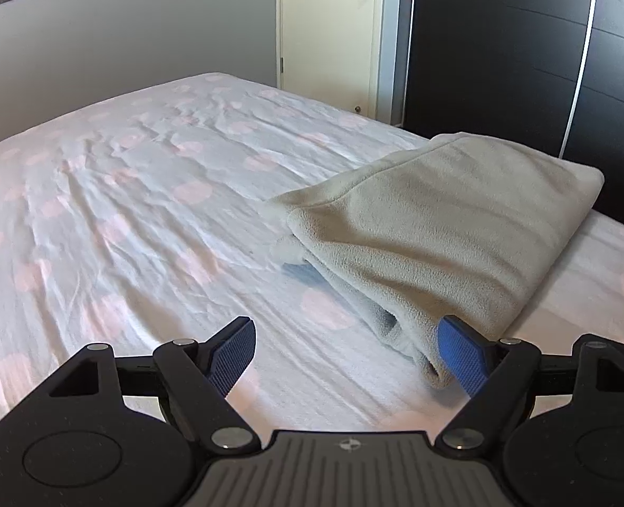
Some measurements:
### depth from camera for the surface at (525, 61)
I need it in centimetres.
~124.4cm

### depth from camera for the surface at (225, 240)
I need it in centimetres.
~49.7cm

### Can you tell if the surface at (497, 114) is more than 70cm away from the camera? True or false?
true

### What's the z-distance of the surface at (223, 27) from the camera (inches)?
~77.0in

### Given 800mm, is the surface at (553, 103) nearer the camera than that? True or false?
false

